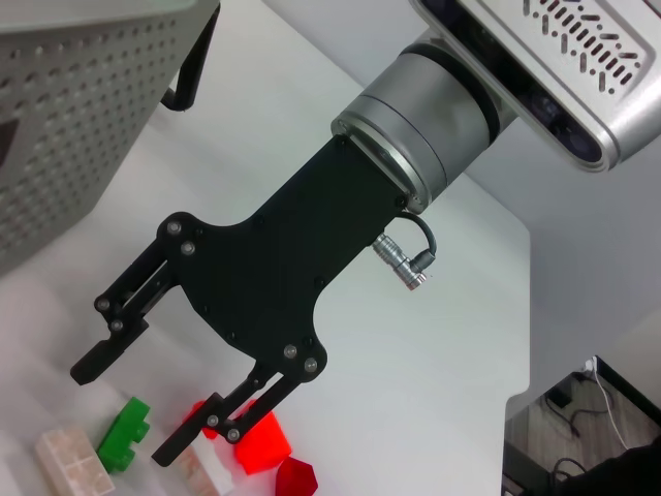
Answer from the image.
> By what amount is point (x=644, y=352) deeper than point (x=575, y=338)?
Point (x=644, y=352) sits 1.542 metres further back.
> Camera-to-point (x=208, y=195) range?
I'd estimate 0.451 metres.
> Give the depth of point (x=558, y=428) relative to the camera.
Somewhere near 2.010 metres.
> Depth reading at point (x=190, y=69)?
0.450 metres or so.
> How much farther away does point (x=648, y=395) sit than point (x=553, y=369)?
1.570 metres.
